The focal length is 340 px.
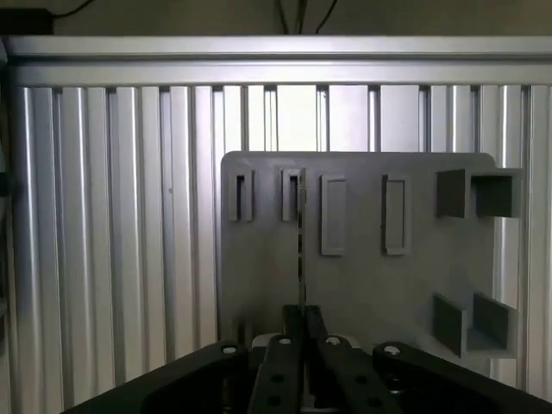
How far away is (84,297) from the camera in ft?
0.840

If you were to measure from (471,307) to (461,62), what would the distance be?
7.48 inches

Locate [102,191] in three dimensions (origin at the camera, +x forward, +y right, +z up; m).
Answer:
(0.254, -0.130, 0.015)

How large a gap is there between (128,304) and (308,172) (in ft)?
0.555

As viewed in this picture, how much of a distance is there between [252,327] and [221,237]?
72 mm

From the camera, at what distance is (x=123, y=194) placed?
255 millimetres

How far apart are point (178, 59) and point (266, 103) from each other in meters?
0.074

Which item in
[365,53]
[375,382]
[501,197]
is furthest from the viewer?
[365,53]

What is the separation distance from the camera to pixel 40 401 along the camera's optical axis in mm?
259

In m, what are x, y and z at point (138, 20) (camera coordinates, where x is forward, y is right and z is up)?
(1.054, -0.430, 0.599)

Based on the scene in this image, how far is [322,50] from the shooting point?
25.5cm

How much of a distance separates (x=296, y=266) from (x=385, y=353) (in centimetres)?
15.7

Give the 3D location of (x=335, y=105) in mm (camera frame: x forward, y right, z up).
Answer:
(257, 45, 80)

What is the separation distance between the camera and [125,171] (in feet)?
0.833

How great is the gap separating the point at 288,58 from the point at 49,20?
1.170m

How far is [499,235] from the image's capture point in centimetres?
26.5

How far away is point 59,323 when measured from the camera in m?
0.257

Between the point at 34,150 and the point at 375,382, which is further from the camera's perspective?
the point at 34,150

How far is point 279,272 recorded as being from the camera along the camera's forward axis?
255mm

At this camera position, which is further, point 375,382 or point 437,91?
point 437,91

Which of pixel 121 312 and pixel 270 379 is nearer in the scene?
pixel 270 379

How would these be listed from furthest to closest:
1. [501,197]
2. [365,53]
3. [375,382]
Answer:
[365,53] > [501,197] > [375,382]

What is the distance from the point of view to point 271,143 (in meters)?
0.257
